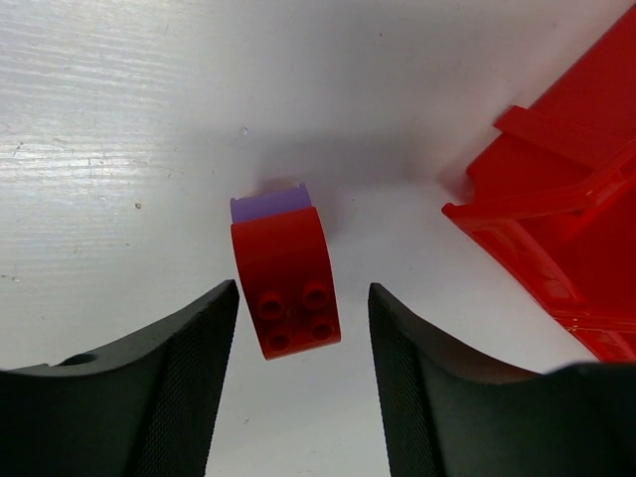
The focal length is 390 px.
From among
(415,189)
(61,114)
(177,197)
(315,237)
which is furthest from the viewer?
(415,189)

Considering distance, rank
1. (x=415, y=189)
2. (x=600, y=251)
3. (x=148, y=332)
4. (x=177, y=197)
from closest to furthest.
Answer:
(x=148, y=332) < (x=177, y=197) < (x=415, y=189) < (x=600, y=251)

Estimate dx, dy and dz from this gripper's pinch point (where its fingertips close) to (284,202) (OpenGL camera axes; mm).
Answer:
(-7, 33, -6)

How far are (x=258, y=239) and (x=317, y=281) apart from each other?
26 millimetres

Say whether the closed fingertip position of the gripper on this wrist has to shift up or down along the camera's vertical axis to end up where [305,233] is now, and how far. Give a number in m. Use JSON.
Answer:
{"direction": "up", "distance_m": 0.020}

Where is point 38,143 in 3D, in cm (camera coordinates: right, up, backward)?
(-12.1, 4.2, -16.7)

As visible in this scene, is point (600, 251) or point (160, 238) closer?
point (160, 238)

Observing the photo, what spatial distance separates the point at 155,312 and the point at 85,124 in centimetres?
10.6

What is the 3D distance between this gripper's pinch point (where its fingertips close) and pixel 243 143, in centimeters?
7.8

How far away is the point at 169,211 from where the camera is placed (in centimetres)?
19.3

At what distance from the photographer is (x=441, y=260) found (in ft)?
0.794

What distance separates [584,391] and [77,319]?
0.239 m

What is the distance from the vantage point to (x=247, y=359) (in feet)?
0.827

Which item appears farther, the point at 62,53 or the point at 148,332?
the point at 62,53

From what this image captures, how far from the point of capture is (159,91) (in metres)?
0.166

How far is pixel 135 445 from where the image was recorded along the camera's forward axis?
67 millimetres

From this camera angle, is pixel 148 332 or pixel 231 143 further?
pixel 231 143

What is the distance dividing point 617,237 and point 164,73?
0.263 m

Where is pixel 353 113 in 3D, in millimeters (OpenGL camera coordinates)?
(18, 61, -186)

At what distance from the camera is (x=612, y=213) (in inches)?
9.45

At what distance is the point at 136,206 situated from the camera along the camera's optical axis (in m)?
0.189

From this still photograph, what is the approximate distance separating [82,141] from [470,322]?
0.848 feet

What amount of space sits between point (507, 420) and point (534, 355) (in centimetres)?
30.8

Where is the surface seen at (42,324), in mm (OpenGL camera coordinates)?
(-151, -46, -211)

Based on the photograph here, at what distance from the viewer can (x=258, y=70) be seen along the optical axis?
0.554 feet

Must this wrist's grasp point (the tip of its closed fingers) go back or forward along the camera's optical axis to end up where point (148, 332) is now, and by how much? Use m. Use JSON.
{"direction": "back", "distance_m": 0.056}

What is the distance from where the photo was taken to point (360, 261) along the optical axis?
23.1 centimetres
